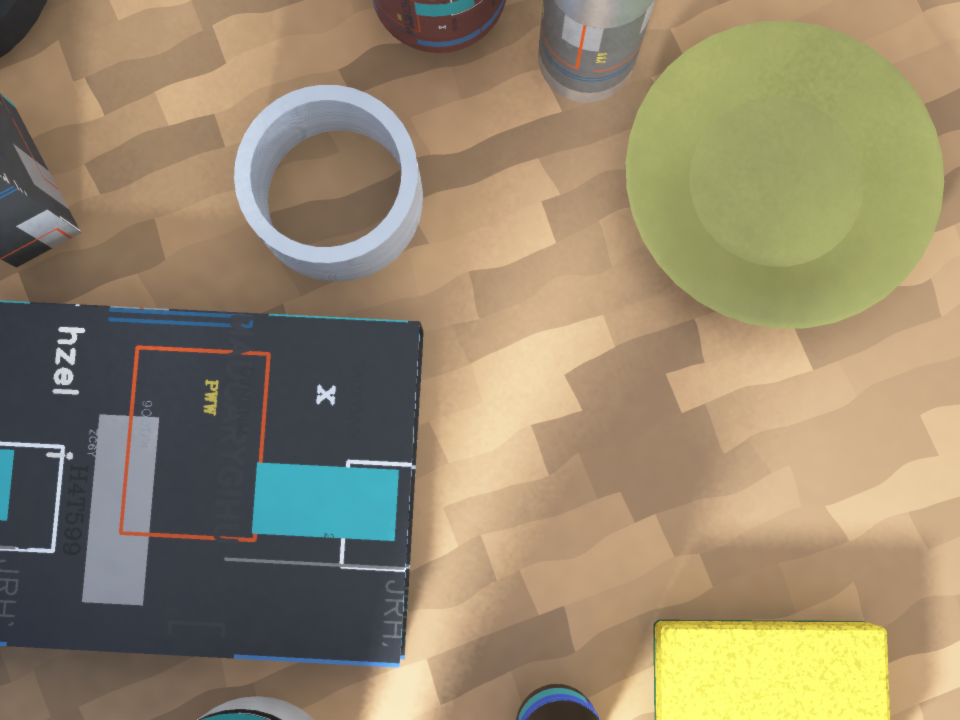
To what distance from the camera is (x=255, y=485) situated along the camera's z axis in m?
0.586

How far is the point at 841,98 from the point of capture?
63.4cm

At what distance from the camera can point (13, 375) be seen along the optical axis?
0.594 m

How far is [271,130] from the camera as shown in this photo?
601 millimetres

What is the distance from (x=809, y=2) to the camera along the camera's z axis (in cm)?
65.0

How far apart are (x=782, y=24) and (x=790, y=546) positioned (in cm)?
27.5

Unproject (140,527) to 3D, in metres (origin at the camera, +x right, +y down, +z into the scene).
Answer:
(-0.168, 0.083, 0.583)

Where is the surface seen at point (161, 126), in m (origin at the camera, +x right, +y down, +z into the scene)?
(-0.174, -0.127, 0.645)

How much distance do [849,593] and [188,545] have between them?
33.7 cm

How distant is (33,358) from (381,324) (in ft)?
0.578

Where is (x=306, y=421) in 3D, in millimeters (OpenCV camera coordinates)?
(-87, 31, 589)

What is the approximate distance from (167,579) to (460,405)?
171 mm

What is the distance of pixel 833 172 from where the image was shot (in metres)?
0.633

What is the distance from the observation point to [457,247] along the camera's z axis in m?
0.634

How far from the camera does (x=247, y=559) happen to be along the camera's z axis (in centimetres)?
58.1

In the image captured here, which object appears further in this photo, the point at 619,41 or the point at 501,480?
the point at 501,480

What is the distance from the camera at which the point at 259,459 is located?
58.7 cm

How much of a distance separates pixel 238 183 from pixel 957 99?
0.388 metres

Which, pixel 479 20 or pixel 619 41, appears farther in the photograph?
pixel 479 20

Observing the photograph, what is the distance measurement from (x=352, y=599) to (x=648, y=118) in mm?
291
